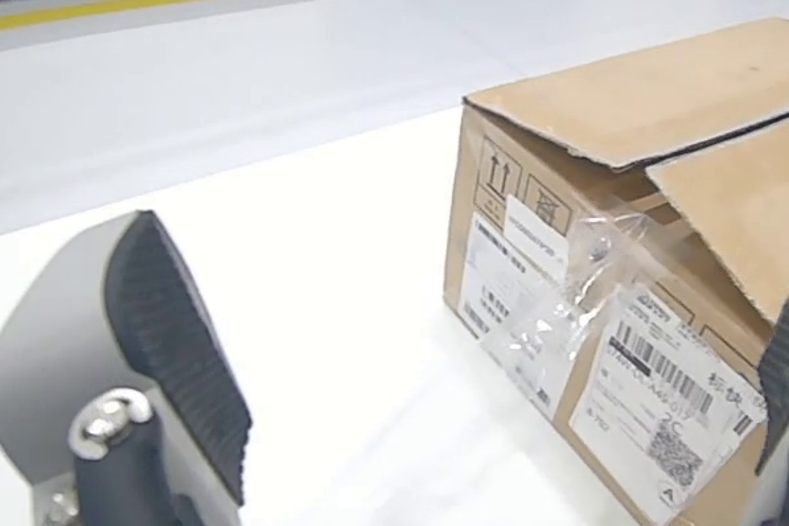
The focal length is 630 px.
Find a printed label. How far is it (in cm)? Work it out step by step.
Pixel: (665, 409)
Endpoints: (596, 353), (717, 469)
Span in the image = sqrt((717 - 596)^2 + (469 - 353)^2) = 168 px
Actual span ≈ 7.5 cm
Depth = focal length * actual span / span in the image = 630 * 7.5 / 168 = 28.1 cm
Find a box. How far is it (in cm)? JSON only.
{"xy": [641, 205], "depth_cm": 29.3}
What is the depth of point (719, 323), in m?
0.251
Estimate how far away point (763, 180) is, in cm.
28.0
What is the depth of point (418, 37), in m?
2.107
